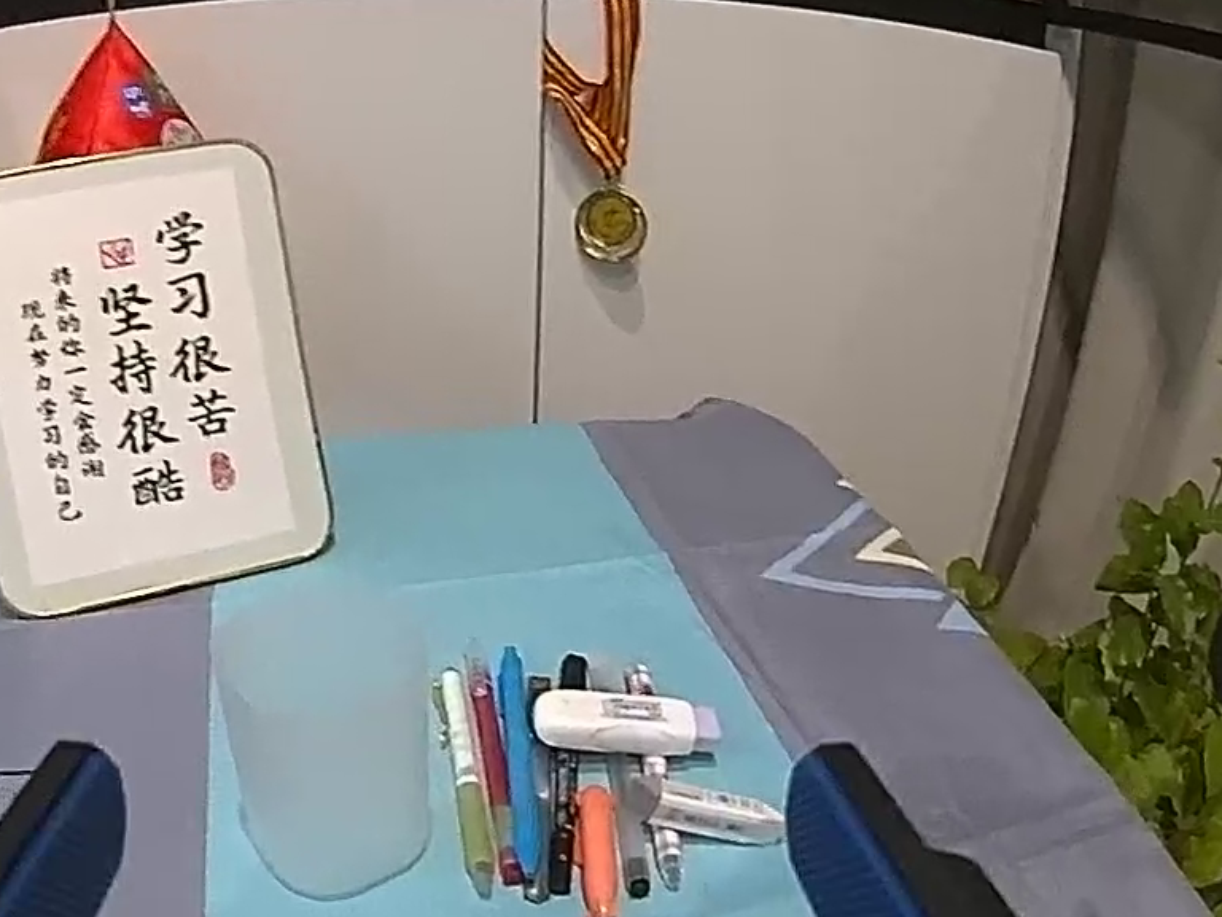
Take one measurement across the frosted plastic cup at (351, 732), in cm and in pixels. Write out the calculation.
Actual size ≈ 6.8 cm
Opposite edges: (233, 757), (427, 717)
Apparent size = √((427 − 233)² + (757 − 717)²) = 198 px
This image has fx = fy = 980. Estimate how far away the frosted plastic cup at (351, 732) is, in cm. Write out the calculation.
Distance = focal length × actual size ÷ apparent size = 980 × 6.8 ÷ 198 = 33.7 cm
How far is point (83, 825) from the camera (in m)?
0.096
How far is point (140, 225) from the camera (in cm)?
50.1
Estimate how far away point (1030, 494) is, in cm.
99.9
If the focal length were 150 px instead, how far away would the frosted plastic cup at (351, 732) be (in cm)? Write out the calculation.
Distance = focal length × actual size ÷ apparent size = 150 × 6.8 ÷ 198 = 5.2 cm
